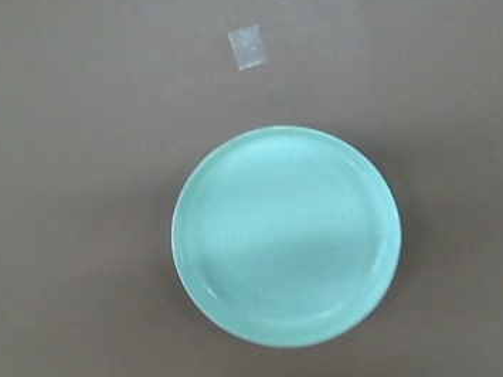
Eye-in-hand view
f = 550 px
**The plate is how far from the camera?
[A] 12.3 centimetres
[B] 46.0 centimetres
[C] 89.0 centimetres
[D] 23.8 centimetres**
B

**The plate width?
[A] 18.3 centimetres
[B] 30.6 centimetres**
A

